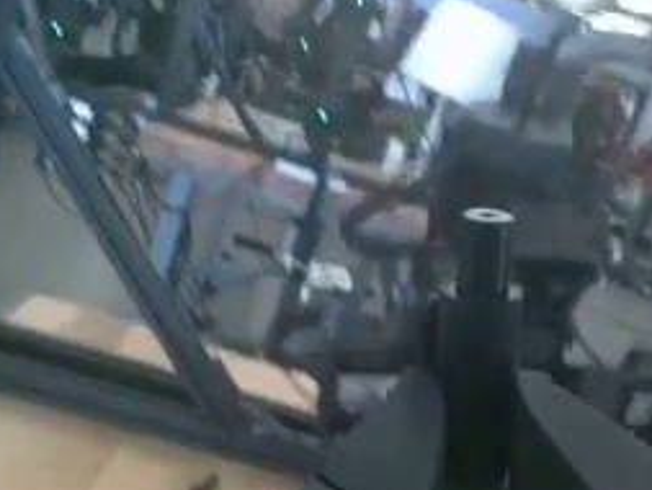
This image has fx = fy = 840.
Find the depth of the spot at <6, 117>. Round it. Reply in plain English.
The camera is separated from the spot at <6, 117> by 57 cm.

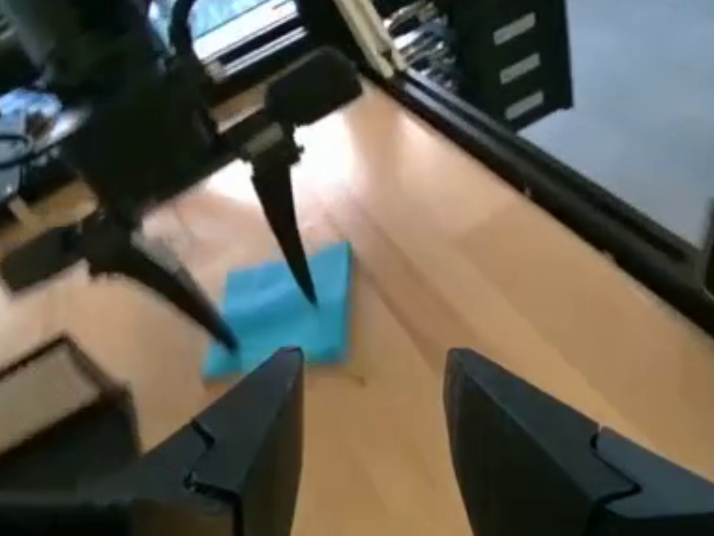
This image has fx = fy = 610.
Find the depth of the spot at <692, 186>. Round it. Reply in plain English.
The camera is separated from the spot at <692, 186> by 121 cm.

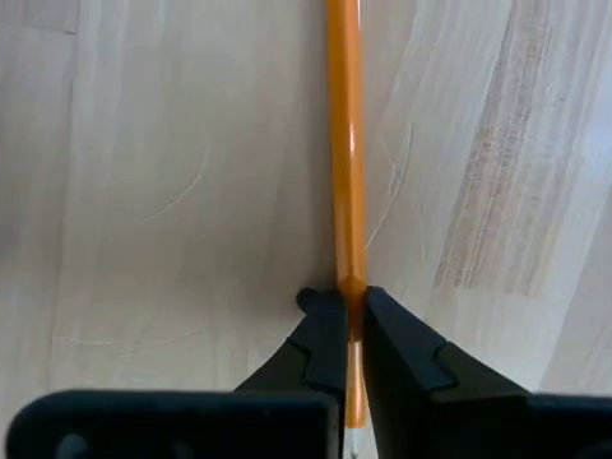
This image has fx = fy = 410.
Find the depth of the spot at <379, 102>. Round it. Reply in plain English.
The camera is separated from the spot at <379, 102> by 8 cm.

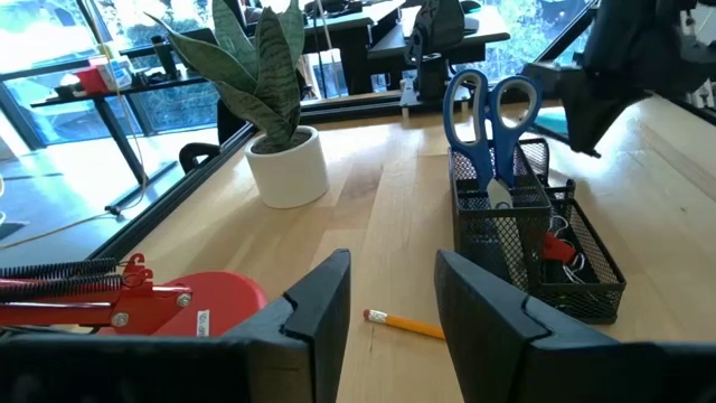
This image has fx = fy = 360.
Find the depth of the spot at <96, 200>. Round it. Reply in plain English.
The camera is separated from the spot at <96, 200> by 264 cm.

